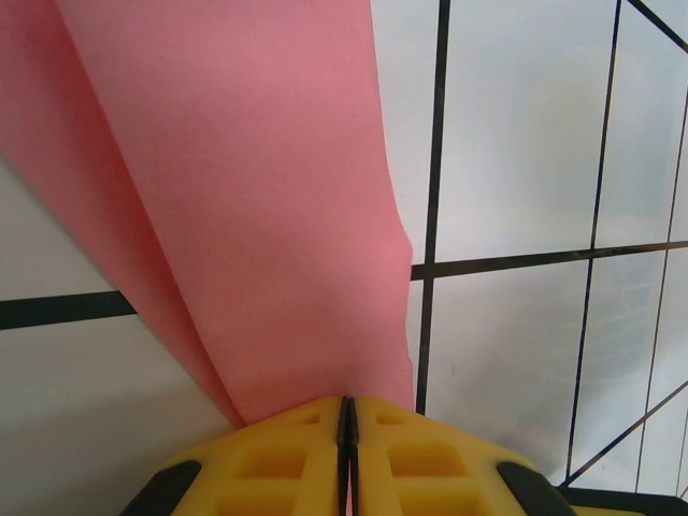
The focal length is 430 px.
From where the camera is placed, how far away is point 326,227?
3.33 inches

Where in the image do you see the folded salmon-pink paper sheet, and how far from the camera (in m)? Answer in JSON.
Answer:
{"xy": [269, 215], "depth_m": 0.076}

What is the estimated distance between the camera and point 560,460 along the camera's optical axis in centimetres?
17.7

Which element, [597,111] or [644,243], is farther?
[644,243]

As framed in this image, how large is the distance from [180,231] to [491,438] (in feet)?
0.399

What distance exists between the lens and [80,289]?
0.062m

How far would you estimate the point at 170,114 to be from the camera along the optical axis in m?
0.064

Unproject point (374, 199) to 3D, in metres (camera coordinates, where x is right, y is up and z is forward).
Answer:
(0.007, 0.013, 0.093)

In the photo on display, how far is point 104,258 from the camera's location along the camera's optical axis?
6.3 cm

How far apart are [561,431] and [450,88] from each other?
14.6 centimetres

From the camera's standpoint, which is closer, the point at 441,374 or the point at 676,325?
the point at 441,374

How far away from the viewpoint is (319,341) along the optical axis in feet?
0.284

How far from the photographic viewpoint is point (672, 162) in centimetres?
21.9

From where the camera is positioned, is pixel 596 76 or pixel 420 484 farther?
pixel 596 76

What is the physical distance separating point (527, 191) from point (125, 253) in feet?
0.384

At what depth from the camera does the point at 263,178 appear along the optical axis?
7.5 cm

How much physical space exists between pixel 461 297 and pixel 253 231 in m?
0.068

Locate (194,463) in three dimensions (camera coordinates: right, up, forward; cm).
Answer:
(-2.2, -3.1, 6.3)
